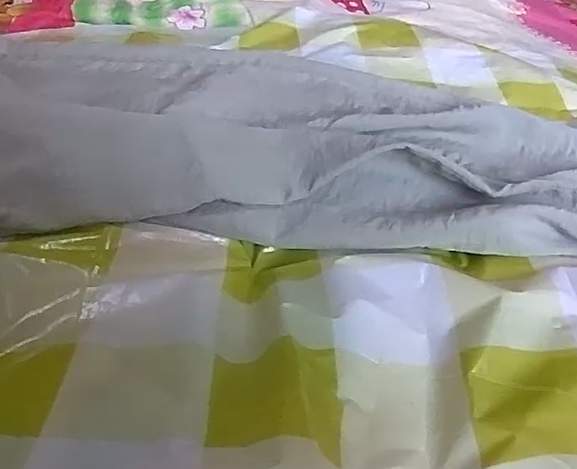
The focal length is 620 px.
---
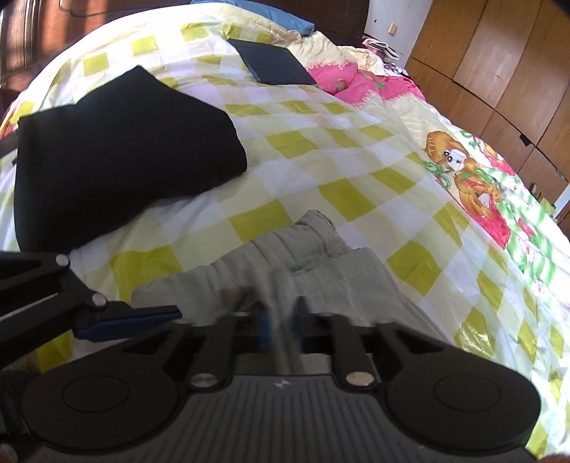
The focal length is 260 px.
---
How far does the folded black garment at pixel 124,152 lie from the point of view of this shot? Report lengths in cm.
19.8

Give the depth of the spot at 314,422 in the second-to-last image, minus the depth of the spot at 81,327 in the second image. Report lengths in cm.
11.7

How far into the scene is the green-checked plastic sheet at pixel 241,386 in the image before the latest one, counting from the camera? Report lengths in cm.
21.6

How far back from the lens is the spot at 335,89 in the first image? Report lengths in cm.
45.7

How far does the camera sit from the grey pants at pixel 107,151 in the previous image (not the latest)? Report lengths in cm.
32.8

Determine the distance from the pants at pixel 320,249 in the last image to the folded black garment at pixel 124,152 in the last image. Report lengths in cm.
18.8

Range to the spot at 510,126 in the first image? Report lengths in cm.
40.9

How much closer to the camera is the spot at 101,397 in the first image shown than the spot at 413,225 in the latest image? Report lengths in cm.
8.4

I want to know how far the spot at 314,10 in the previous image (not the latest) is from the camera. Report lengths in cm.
65.9

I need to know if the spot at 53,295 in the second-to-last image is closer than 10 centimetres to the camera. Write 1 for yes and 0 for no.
0

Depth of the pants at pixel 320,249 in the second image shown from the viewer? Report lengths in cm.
19.0

